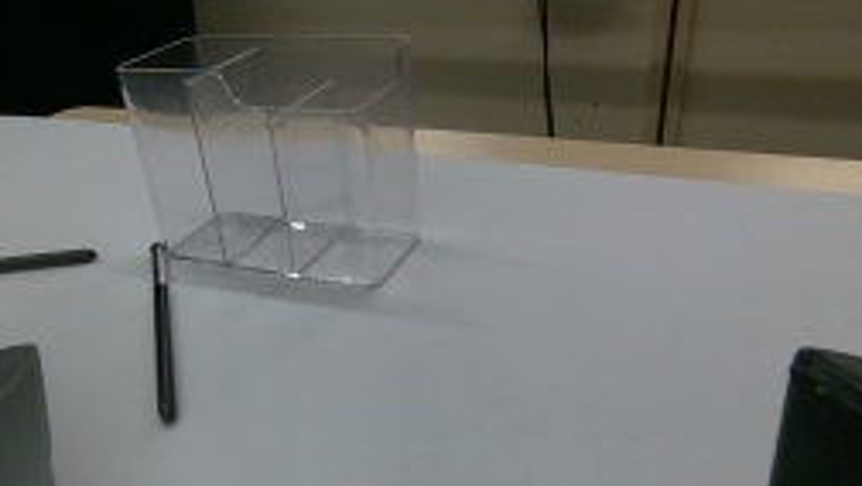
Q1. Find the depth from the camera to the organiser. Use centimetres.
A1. Approximately 31.6 cm.

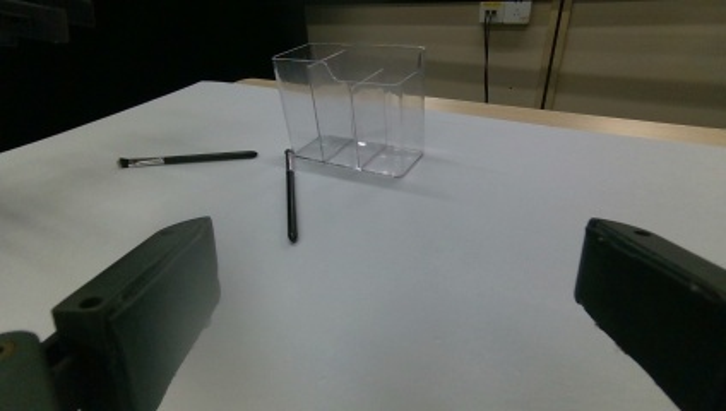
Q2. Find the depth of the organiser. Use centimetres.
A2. Approximately 30.4 cm.

